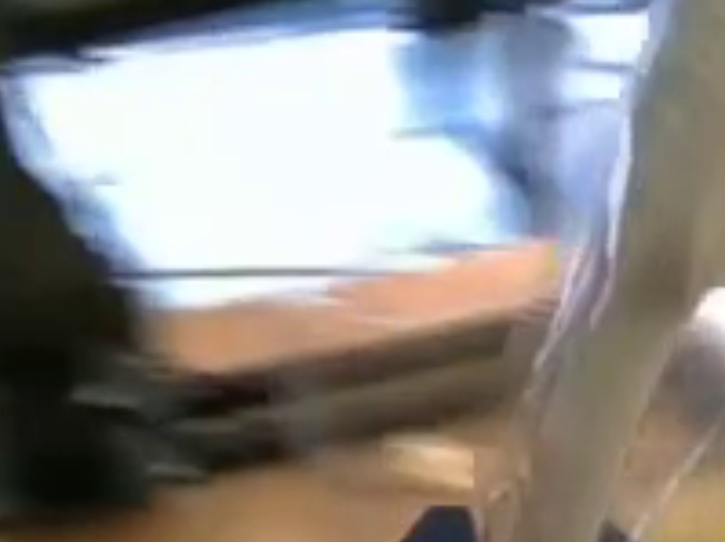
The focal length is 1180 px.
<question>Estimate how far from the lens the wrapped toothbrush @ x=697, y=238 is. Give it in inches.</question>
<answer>3.2 inches</answer>
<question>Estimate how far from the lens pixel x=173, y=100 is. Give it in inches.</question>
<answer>135.1 inches</answer>
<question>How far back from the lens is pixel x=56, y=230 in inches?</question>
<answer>23.0 inches</answer>
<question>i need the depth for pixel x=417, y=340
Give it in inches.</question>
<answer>29.3 inches</answer>
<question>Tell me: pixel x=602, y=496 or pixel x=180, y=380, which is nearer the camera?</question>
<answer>Pixel x=602, y=496</answer>
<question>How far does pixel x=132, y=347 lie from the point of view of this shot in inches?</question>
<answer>24.6 inches</answer>
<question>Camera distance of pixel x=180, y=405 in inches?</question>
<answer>27.3 inches</answer>
